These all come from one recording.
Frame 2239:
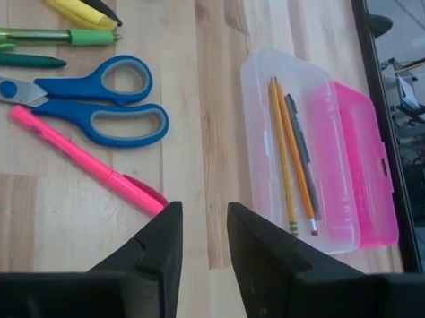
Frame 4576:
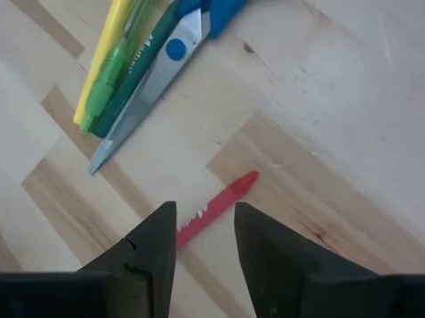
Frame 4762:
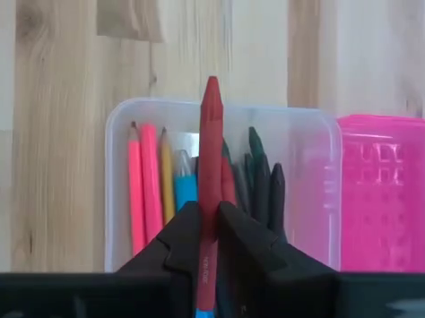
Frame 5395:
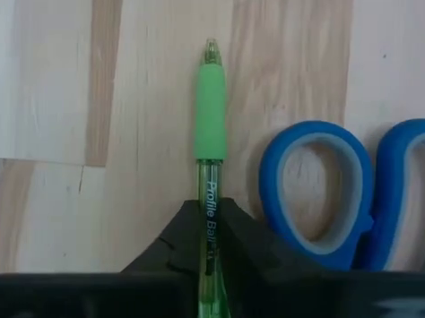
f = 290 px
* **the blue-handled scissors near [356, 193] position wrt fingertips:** right 0.042 meters; up 0.017 meters; back 0.020 meters
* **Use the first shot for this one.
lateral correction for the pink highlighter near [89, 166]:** left 0.072 meters
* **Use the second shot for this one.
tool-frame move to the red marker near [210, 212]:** right 0.005 meters; down 0.016 meters; forward 0.026 meters
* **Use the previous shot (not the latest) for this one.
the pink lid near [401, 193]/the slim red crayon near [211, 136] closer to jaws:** the slim red crayon
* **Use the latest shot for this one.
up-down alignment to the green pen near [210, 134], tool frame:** up 0.033 meters
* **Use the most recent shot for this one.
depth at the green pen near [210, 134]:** 0.088 meters
